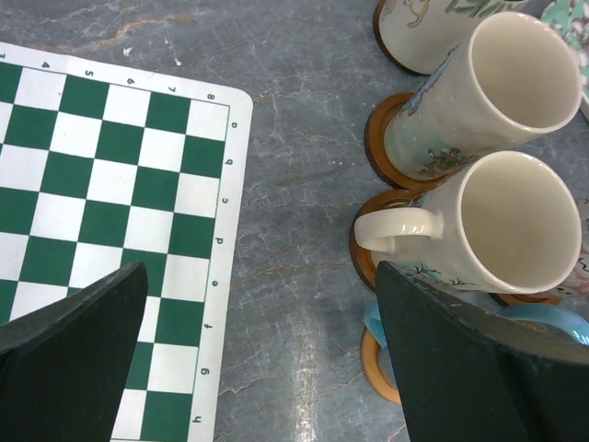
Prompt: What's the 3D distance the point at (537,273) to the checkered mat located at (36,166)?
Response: about 38.7 cm

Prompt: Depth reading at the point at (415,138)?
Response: about 35.3 cm

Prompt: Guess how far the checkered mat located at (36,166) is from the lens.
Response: about 31.9 cm

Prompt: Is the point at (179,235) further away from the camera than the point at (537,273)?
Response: yes

